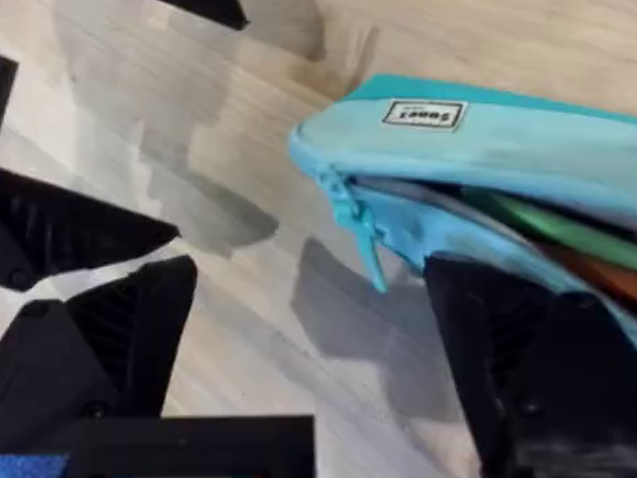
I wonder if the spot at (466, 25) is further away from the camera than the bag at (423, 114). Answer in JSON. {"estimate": true}
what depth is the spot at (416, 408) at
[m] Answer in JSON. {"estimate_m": 0.275}
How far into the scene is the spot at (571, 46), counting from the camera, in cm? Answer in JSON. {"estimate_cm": 23.2}
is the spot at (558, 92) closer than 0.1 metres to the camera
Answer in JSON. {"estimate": false}
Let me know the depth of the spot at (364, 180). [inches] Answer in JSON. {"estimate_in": 7.5}
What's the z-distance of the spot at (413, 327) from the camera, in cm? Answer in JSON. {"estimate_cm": 27.3}
